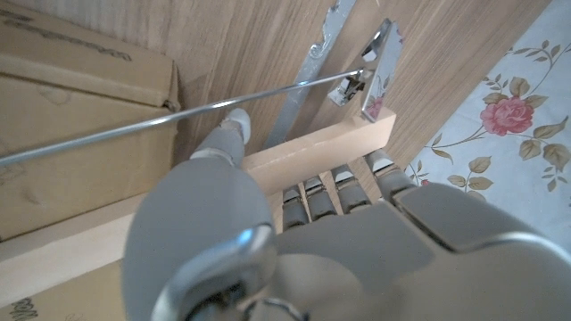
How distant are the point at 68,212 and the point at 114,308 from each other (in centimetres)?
10.6

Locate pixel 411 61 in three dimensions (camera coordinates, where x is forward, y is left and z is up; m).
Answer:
(0.216, -0.138, 0.108)

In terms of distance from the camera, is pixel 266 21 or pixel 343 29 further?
pixel 343 29

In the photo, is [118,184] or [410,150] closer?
[118,184]

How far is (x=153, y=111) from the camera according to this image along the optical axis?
89 millimetres

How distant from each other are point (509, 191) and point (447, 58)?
0.564ft

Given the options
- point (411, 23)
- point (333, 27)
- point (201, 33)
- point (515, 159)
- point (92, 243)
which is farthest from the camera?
point (515, 159)

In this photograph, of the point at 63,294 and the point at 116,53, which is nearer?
the point at 116,53

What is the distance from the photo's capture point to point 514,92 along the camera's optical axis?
0.838 feet

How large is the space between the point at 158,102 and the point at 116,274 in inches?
5.00

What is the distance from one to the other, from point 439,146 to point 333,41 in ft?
0.85

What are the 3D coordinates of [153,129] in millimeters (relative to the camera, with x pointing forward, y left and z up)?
(94, 63, 17)

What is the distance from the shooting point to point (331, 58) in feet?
0.59

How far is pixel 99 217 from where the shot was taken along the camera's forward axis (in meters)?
0.10

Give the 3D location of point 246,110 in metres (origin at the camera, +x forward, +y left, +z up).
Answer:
(0.176, 0.035, 0.049)

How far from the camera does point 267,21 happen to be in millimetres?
143

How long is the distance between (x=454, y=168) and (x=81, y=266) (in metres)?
0.41

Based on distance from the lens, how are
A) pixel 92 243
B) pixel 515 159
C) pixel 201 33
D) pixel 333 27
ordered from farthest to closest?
1. pixel 515 159
2. pixel 333 27
3. pixel 201 33
4. pixel 92 243

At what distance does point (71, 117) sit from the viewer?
0.261ft

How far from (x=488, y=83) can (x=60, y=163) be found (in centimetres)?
44.2

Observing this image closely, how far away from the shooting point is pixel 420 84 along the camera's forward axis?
0.788 feet

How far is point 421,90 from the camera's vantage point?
247mm

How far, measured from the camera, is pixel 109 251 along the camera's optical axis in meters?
0.10
